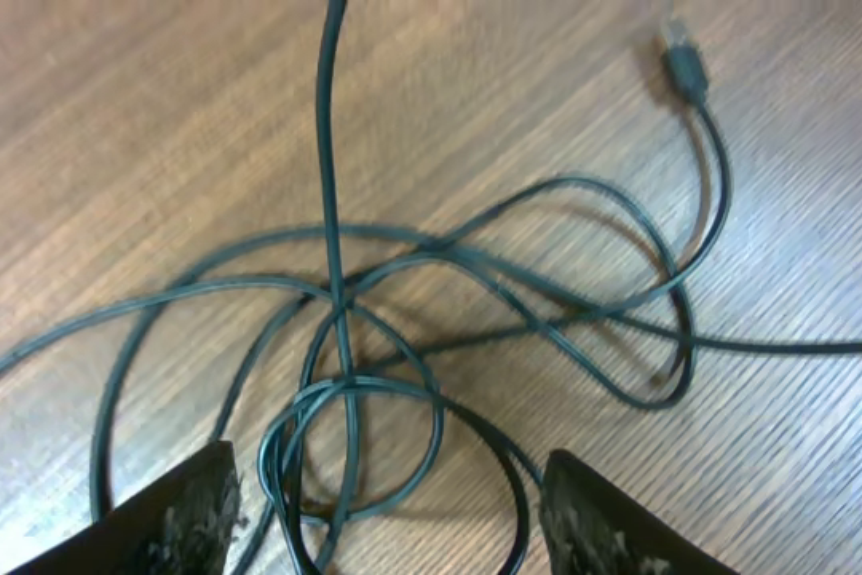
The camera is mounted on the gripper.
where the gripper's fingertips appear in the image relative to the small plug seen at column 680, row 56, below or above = below
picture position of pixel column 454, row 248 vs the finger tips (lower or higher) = higher
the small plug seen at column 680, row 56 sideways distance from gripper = right by 11 centimetres
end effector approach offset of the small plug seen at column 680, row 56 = 14 centimetres
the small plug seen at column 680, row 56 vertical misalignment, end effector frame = up by 7 centimetres
